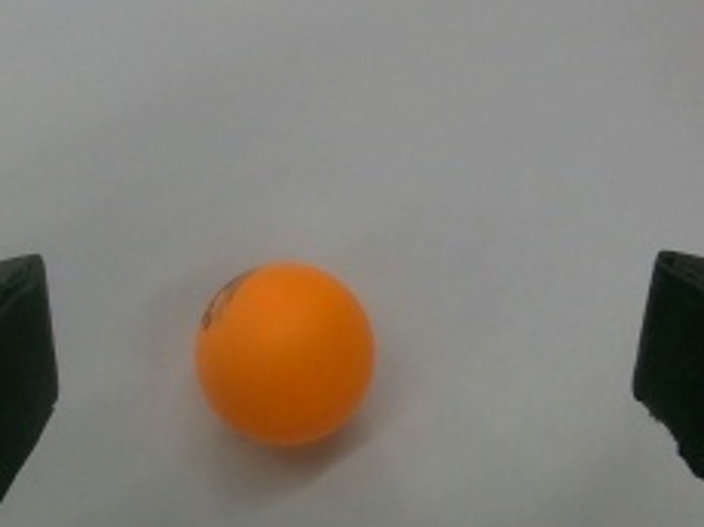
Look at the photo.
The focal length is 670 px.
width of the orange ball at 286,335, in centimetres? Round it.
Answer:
around 4 cm
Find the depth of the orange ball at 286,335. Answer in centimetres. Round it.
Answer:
around 13 cm
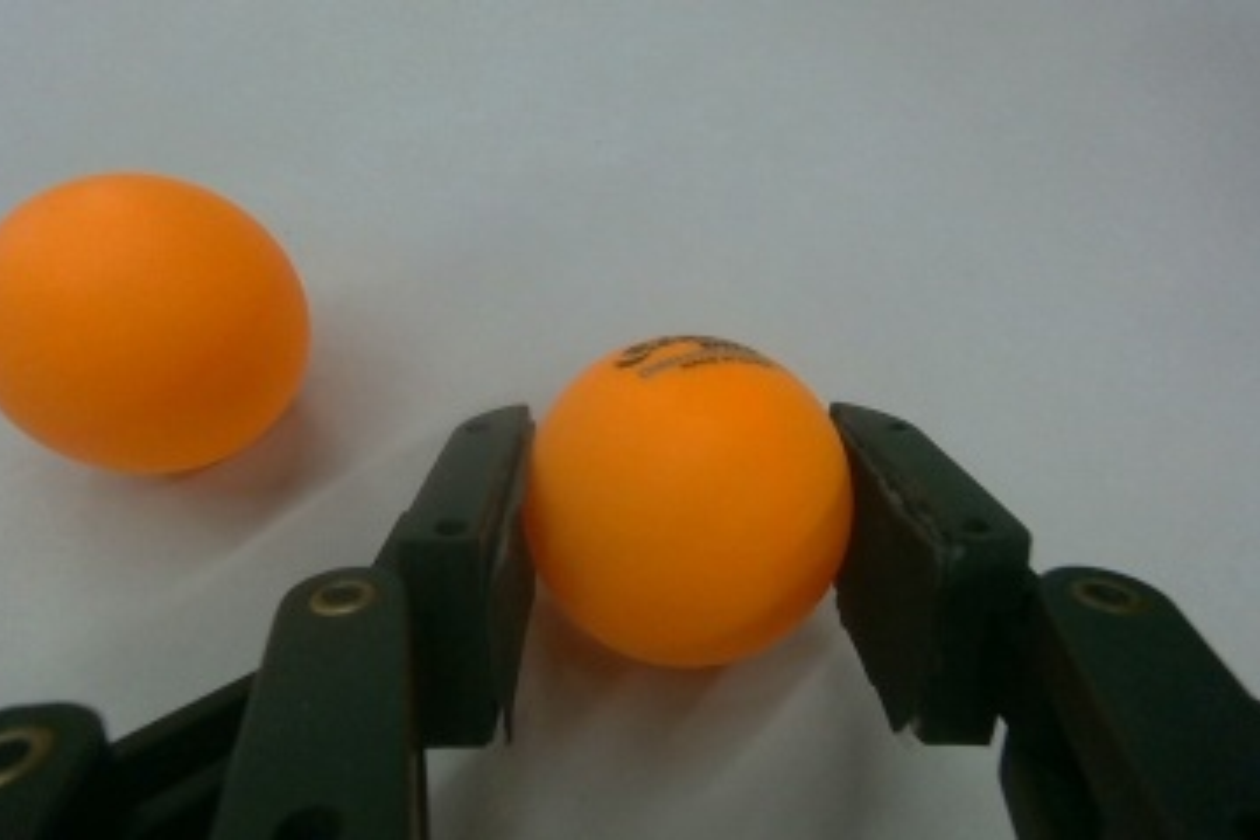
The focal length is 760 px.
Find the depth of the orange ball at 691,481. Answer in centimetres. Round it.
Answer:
around 7 cm
